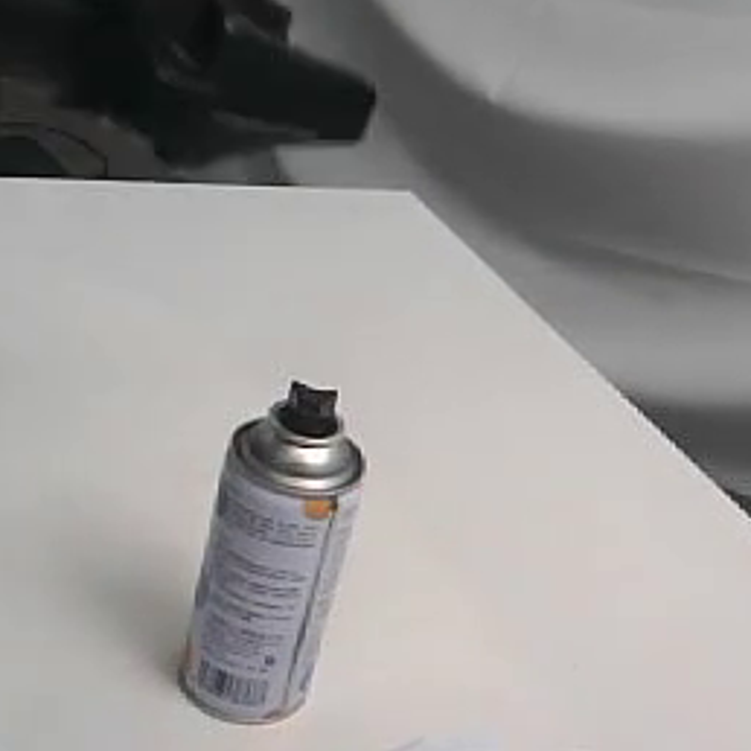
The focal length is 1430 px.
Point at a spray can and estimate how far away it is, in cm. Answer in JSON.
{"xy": [286, 505], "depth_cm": 57.1}
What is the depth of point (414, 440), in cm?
87.1
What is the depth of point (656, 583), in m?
0.82
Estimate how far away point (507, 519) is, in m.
0.83
